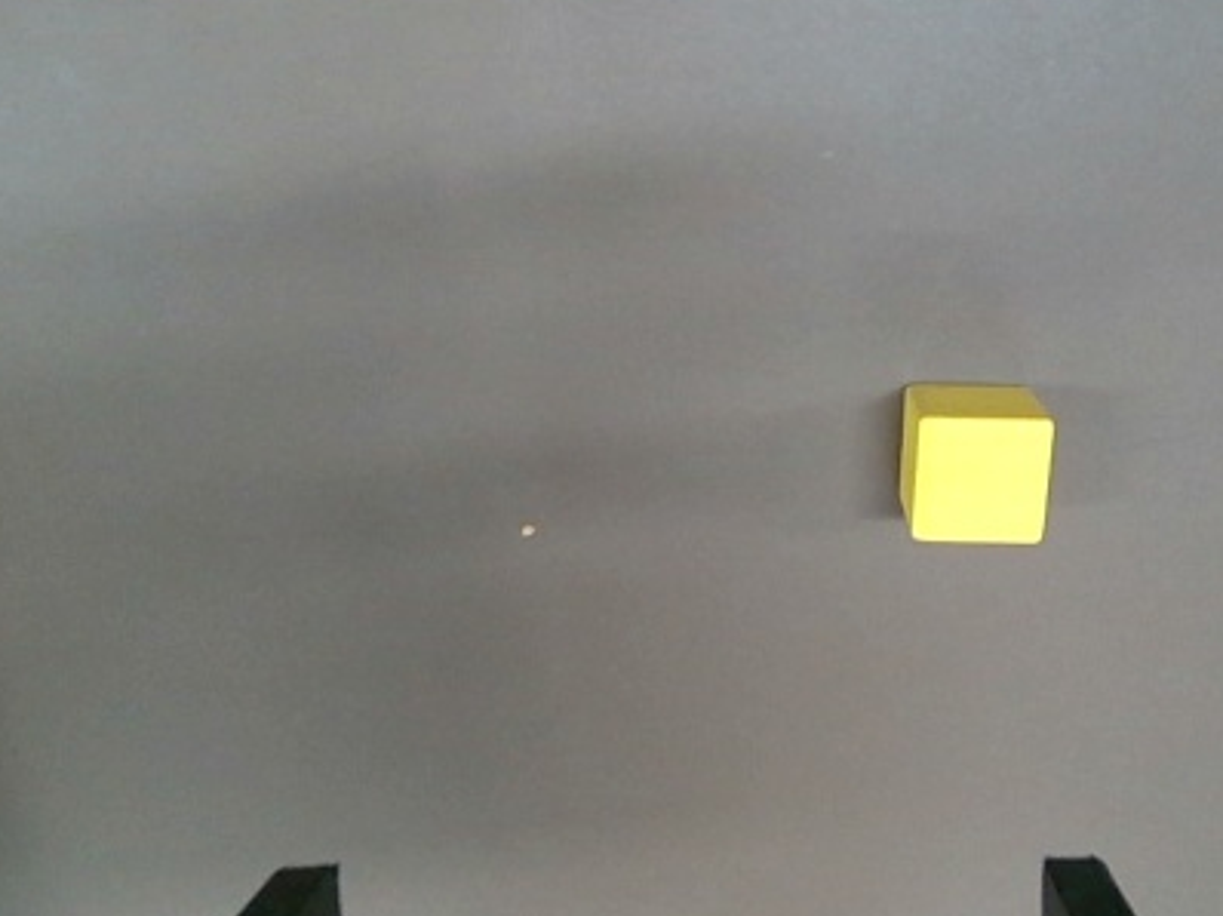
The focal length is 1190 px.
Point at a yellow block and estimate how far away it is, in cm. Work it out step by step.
Pixel: (972, 438)
Opposite edges: (977, 385), (977, 542)
Size in pixels = 542 - 385 = 157 px
Actual size: about 6.2 cm
Depth = focal length * actual size / size in pixels = 1190 * 6.2 / 157 = 47.0 cm
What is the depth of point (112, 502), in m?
0.498
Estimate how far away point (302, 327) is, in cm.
47.4
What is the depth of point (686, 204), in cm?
45.9
